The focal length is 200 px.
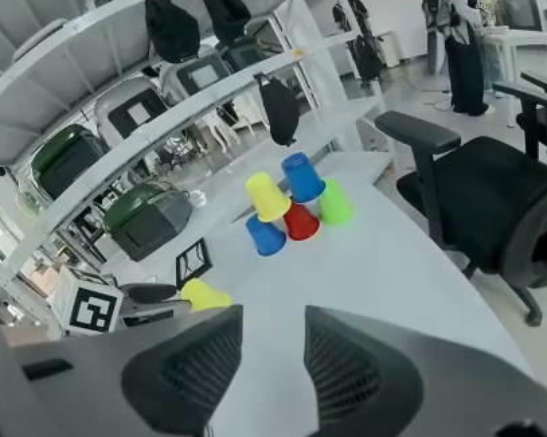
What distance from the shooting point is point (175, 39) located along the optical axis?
1.443ft

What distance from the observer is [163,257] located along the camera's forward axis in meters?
0.682

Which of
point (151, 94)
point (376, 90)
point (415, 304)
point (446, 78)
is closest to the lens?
point (415, 304)

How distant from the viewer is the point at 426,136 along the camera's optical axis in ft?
1.113

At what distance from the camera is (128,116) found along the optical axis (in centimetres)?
65.8

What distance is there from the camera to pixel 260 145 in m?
1.278

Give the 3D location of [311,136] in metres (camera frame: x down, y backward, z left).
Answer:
(-0.423, -0.983, -0.195)

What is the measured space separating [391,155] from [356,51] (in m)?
0.762

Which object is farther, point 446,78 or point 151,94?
point 446,78

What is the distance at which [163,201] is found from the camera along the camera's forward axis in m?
0.714

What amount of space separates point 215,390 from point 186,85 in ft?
3.085

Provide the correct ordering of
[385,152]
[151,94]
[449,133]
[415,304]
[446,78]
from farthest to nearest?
[446,78] → [385,152] → [151,94] → [449,133] → [415,304]

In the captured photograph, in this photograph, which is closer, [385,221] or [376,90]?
[385,221]

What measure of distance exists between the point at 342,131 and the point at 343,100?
0.846 m

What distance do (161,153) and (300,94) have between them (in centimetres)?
376.7

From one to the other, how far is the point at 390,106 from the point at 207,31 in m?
2.582

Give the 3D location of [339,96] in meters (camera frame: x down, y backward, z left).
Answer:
(-1.043, -1.510, -0.565)

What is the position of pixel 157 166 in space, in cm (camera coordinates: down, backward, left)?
(-121.2, -430.7, 273.7)

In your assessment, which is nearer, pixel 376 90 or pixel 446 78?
pixel 376 90

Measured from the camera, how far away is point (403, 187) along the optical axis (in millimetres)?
646

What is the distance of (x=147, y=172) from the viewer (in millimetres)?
1058

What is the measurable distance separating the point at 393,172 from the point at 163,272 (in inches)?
62.61

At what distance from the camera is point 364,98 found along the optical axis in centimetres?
116.8
